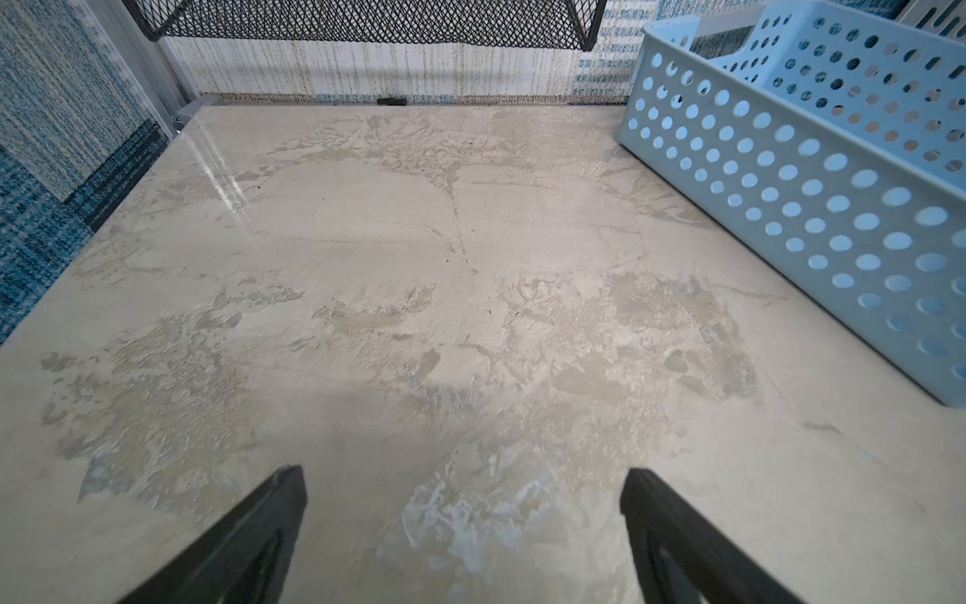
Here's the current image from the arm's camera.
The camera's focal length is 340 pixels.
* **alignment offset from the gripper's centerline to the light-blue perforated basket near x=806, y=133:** Right: 19.0 centimetres and up: 7.8 centimetres.
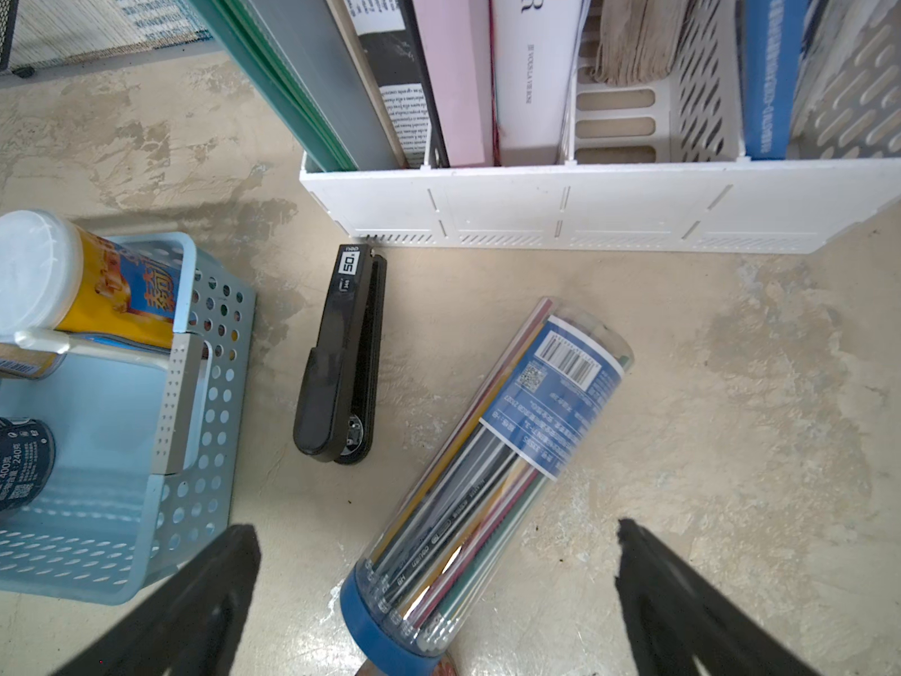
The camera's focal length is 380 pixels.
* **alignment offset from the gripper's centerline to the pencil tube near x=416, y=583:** Left: 1.1 centimetres and down: 11.8 centimetres.
